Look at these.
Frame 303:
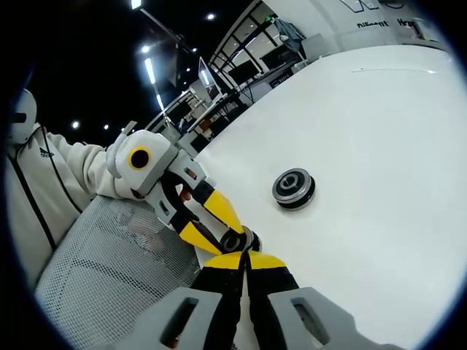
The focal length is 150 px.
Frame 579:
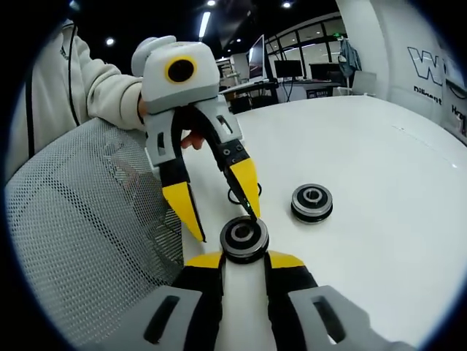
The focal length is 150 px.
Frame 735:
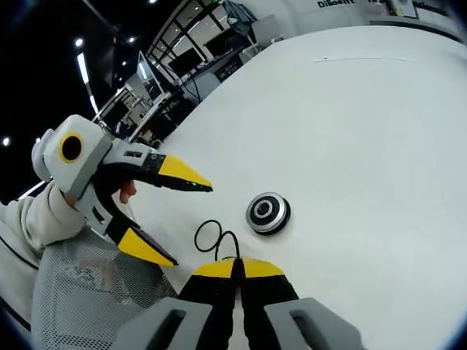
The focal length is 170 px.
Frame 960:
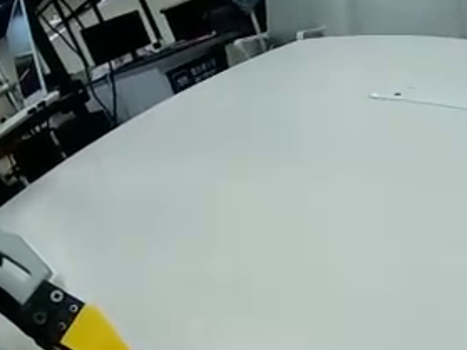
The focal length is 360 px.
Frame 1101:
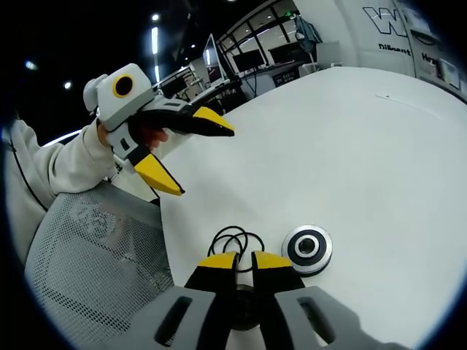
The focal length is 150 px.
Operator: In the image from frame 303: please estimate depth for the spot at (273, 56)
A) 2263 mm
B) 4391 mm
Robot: A
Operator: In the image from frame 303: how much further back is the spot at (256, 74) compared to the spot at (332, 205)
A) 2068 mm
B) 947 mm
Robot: A
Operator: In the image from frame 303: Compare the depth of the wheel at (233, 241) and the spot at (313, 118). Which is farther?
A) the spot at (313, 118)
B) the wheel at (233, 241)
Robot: A
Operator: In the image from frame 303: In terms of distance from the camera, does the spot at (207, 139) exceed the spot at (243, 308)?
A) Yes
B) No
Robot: A
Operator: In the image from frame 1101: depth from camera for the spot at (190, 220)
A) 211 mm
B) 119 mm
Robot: A
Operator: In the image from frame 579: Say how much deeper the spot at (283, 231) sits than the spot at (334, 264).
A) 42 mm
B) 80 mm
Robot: A
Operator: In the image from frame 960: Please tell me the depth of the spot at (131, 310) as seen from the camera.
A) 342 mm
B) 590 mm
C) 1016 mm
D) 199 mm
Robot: D
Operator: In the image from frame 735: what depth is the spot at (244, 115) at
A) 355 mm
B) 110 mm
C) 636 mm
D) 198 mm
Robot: A
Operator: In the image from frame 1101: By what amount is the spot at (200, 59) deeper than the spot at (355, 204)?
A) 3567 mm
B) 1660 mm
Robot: A
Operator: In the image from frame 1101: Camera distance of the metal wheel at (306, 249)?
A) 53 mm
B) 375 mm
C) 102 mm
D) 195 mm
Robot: C
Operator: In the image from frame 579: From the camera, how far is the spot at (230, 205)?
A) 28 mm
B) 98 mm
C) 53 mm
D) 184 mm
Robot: D
